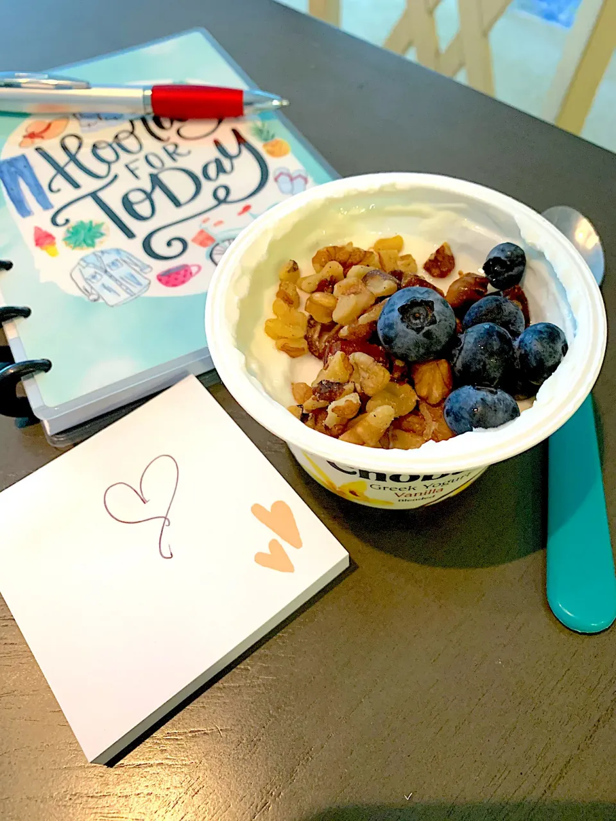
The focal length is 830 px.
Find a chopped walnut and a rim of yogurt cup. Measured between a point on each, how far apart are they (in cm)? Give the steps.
Chopped walnut: pixel (342, 256), depth ≈ 22.2 cm
Rim of yogurt cup: pixel (428, 451), depth ≈ 17.7 cm
Difference across the image ≈ 5.3 cm
Depth difference = 22.2 - 17.7 = 4.5 cm
Straight-line distance = sqrt(difference across the image^2 + depth difference^2) = sqrt(5.3^2 + 4.5^2) = 7.0 cm
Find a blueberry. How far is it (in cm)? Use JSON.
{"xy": [416, 324], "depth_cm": 19.4}
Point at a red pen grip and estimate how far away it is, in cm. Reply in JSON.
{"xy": [196, 102], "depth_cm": 30.0}
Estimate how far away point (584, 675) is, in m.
0.196
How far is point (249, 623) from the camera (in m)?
0.198
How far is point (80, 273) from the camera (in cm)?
25.7
